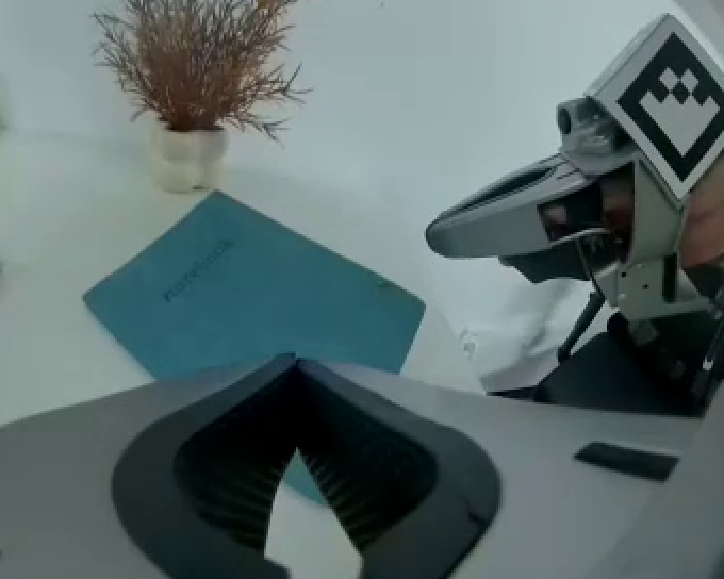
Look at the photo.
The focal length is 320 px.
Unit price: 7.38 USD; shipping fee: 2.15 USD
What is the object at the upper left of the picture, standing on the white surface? A potted dried plant
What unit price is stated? The stated unit price is 7.38 USD.
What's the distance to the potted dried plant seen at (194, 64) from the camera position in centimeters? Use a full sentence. The potted dried plant seen at (194, 64) lies at roughly 25.6 centimeters from the camera.
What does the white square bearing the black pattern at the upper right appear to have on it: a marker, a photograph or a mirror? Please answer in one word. Marker
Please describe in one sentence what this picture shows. A teal notebook and a pale pot of reddish-brown dried foliage rest on a white surface, with a dark gripper in the foreground and another gripper bearing a black-and-white marker on the right.
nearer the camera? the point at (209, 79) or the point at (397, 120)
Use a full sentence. The point at (209, 79) and the point at (397, 120) differ in depth, and the closer of them is the point at (209, 79).
